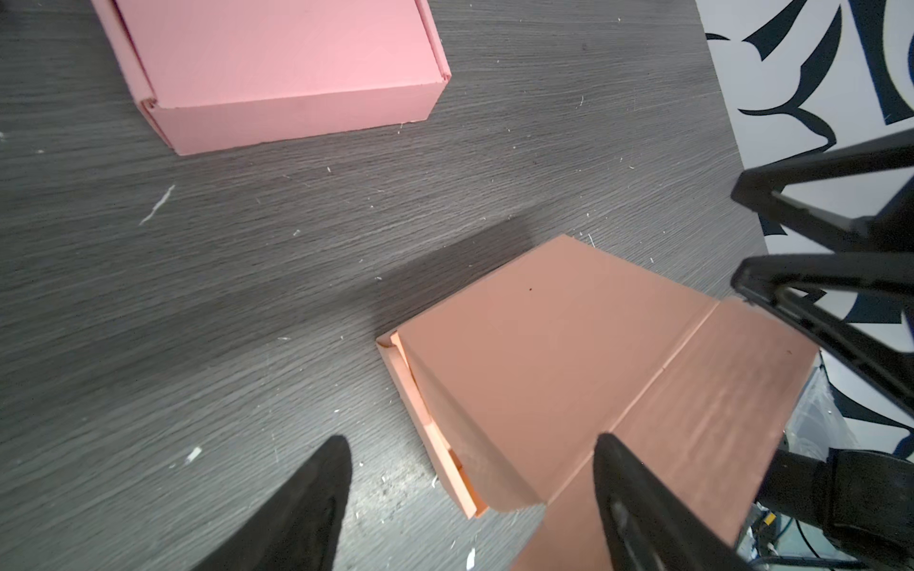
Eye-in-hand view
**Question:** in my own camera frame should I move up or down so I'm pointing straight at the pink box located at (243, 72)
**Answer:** Up.

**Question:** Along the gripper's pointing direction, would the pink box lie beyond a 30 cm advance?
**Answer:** Nope.

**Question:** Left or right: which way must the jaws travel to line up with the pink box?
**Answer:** Left.

